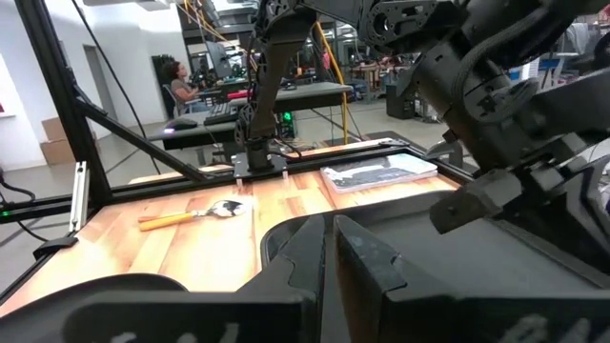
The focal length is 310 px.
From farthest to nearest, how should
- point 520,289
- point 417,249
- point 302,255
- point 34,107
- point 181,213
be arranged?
point 34,107
point 181,213
point 417,249
point 520,289
point 302,255

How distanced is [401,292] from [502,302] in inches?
1.02

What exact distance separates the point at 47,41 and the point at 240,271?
0.538m

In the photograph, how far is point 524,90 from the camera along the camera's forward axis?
213mm

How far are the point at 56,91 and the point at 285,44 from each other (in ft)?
1.454

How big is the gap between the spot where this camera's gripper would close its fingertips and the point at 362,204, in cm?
45.7

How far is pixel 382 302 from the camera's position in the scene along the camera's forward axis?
6.5 centimetres

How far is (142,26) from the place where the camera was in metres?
4.166

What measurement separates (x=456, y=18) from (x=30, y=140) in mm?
5043

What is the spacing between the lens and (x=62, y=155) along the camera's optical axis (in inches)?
156.54

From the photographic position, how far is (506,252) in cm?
39.1

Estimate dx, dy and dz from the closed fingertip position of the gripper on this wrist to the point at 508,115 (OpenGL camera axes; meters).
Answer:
(0.135, 0.059, -0.111)

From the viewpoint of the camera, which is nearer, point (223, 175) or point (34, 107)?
point (223, 175)

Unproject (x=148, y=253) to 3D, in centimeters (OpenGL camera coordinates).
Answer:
(-24.5, -12.7, -47.9)

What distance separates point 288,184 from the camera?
2.247 feet

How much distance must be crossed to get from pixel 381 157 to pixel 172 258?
50.8 cm

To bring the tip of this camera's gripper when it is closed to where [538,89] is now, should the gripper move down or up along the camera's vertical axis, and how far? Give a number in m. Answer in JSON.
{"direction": "up", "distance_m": 0.080}

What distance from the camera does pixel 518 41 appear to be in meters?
0.214

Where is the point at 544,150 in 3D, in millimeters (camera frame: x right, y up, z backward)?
(177, 17, -226)

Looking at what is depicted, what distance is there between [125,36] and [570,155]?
508.7 cm

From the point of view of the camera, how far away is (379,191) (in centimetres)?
59.5

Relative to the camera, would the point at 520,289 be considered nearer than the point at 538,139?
No

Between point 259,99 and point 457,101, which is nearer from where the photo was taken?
point 457,101

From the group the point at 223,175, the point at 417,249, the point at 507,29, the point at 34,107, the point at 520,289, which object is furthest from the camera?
the point at 34,107

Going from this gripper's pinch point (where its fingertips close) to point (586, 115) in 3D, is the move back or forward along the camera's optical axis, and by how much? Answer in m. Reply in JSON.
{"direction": "forward", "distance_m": 0.087}

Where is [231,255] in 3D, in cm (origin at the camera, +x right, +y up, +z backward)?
(-10.9, -12.2, -45.2)

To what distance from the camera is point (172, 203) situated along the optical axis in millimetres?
659
